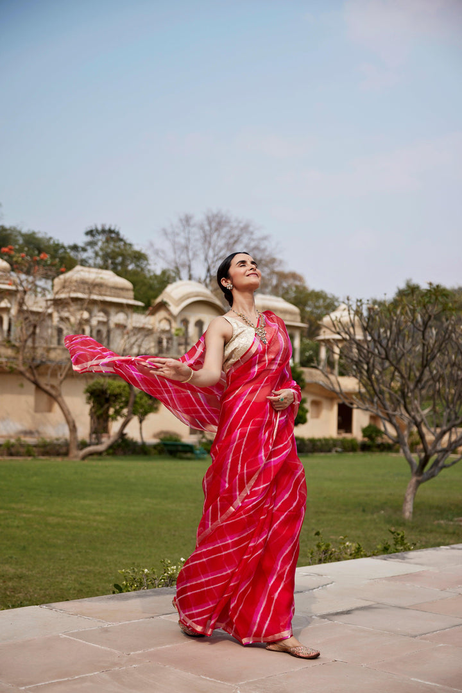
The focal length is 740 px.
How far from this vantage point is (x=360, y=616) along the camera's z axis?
395 centimetres

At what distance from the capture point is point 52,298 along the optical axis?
20219mm

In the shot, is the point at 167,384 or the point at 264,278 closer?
the point at 167,384

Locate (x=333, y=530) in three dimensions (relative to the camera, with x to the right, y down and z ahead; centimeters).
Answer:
(132, 237, 952)

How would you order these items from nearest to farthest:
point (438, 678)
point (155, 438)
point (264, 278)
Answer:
point (438, 678) < point (155, 438) < point (264, 278)

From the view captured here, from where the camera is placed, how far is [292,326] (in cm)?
3144

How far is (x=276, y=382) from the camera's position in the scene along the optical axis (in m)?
3.57

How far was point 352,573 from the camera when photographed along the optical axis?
17.1 ft

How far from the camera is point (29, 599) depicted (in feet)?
17.9

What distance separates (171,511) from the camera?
10.7 meters

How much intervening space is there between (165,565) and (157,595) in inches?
29.6

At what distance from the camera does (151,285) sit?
35.3 meters

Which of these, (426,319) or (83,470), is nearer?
(426,319)

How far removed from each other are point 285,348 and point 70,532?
5809mm

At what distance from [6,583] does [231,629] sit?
127 inches

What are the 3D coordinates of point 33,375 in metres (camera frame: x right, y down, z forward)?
(-5.06, 0.75, 18.89)

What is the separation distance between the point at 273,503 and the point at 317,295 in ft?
119

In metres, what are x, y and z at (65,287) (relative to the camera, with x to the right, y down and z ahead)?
(-4.41, -1.56, 19.67)

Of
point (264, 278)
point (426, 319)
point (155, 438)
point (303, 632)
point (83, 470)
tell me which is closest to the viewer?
point (303, 632)

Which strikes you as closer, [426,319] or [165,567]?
[165,567]

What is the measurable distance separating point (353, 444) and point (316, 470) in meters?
10.1

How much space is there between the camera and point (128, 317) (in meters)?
25.5

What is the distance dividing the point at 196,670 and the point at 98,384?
19.2 meters
